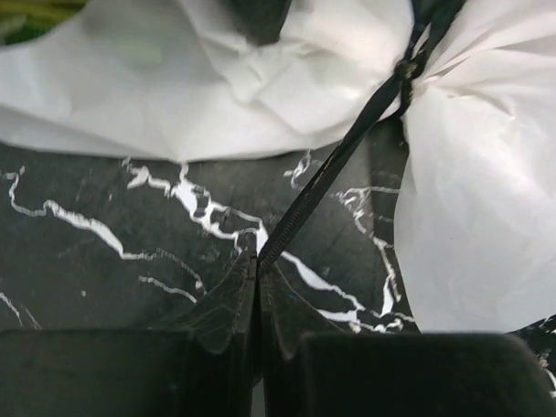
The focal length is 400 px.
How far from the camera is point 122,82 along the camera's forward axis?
6.42 inches

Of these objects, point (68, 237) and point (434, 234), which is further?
point (68, 237)

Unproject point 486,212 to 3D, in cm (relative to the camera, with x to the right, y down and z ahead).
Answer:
(8.2, 0.2, 15.9)

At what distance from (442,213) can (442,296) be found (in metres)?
0.042

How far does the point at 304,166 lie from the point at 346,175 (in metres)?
0.022

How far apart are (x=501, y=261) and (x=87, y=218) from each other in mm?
198

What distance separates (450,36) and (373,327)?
0.145 m

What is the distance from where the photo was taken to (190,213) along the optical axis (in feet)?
0.677

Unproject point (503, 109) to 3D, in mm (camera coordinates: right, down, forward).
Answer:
(92, -40, 164)

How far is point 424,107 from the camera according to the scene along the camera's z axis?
16.6 cm

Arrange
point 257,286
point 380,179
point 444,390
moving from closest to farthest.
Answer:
point 444,390 < point 257,286 < point 380,179

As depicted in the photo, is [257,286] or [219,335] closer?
[219,335]

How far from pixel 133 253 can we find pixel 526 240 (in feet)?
0.598

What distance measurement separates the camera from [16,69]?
0.129m

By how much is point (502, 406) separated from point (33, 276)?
0.774 ft

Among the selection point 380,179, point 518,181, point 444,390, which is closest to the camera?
point 444,390

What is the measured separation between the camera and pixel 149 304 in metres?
0.212

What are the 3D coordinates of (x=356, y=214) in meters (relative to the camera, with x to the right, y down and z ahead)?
(0.040, 0.003, 0.207)

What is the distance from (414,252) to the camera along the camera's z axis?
175 millimetres

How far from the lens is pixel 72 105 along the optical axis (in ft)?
0.461

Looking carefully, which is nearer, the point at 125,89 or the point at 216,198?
the point at 125,89

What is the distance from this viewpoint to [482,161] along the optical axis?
0.526 ft

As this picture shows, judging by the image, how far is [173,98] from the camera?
0.575 feet
